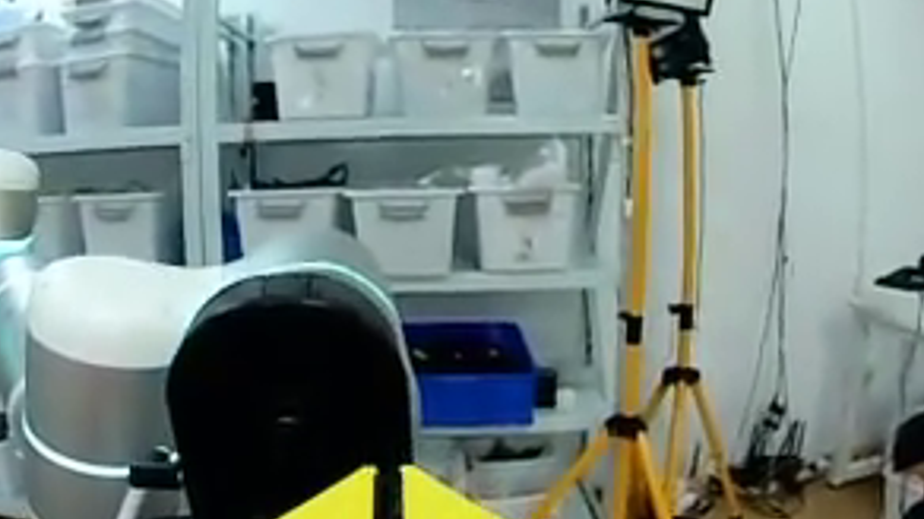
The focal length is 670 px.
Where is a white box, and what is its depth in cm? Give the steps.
Pixel: (403, 223)
Edges: (403, 188), (403, 273)
Span in the image = 273 - 188 = 85 px
True span: about 22.5 cm
Depth = focal length * true span / span in the image = 670 * 22.5 / 85 = 177.4 cm
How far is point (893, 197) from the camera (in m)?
2.24
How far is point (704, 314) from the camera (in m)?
2.29
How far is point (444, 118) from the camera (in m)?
1.75
